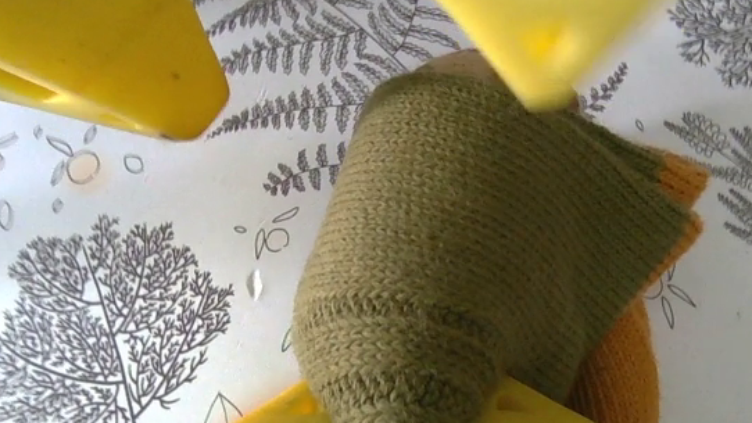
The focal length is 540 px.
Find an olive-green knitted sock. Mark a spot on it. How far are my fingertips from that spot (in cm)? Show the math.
Where the fingertips would meet: pixel (403, 412), depth ≈ 9.3 cm
Olive-green knitted sock: pixel (493, 233), depth ≈ 8.0 cm
Forward = object depth - fingertip depth = 8.0 - 9.3 = -1.3 cm
Right of the fingertips ≈ 1.3 cm
Down from the fingertips ≈ -3.2 cm
Straight-line distance = sqrt(forward^2 + right^2 + down^2) = sqrt((-1.3)^2 + 1.3^2 + (-3.2)^2) = 3.7 cm
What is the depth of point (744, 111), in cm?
13.9
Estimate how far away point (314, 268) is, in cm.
8.3
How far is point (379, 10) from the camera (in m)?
0.155
